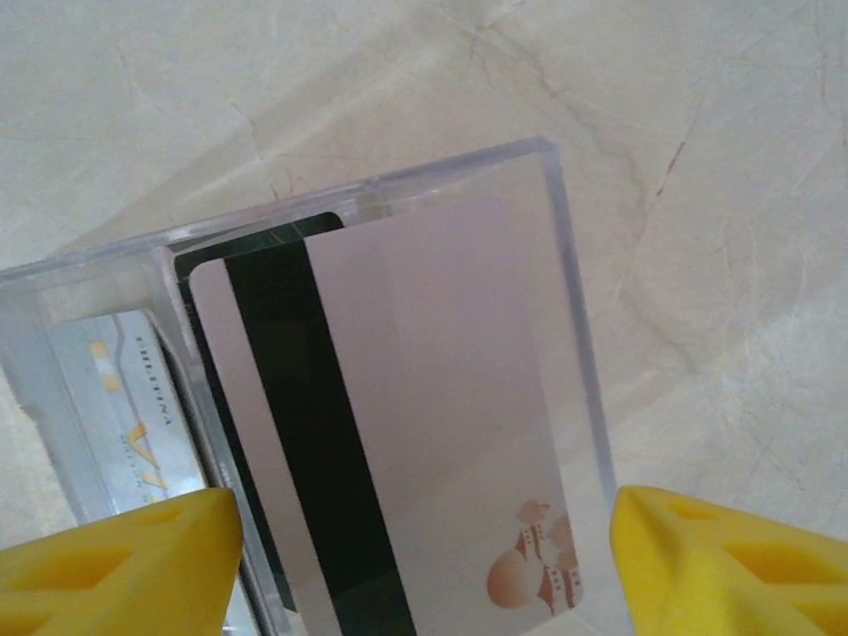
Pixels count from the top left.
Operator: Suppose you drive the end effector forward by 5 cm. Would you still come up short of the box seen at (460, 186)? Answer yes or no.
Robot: Yes
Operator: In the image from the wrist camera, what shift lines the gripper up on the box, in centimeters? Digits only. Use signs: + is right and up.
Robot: 1.0, 4.2
